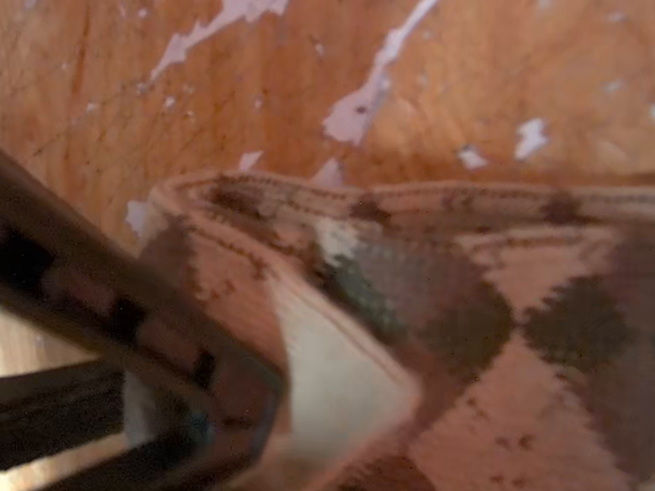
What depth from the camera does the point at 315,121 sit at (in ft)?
0.282

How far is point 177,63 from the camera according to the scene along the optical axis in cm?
8.7

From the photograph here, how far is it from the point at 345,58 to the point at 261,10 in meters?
0.016

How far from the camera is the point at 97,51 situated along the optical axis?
0.289 feet

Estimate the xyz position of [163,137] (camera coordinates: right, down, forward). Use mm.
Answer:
(-30, -19, 90)

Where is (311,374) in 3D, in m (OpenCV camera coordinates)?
(-0.003, 0.019, 0.086)

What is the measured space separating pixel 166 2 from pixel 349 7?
3.1 cm

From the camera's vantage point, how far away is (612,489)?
0.086 meters

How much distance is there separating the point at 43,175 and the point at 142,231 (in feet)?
0.082

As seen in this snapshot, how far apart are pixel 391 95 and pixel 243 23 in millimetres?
26

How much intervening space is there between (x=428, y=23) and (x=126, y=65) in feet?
0.168

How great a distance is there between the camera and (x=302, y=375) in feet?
0.281

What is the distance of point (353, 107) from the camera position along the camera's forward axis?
85mm

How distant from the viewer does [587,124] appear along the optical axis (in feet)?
0.268

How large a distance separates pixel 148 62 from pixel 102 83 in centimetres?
1.1

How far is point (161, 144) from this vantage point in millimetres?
90

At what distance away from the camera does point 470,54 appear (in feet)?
0.266

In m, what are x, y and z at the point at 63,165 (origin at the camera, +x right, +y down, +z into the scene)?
(-0.053, -0.015, 0.094)
